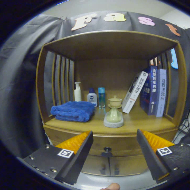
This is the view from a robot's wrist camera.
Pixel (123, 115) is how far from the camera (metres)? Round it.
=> 0.38
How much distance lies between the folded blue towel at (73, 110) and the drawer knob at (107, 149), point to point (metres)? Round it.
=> 0.21
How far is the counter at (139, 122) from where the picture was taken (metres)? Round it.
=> 0.29
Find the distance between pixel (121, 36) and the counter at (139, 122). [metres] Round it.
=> 0.39
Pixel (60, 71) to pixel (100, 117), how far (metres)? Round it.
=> 0.35
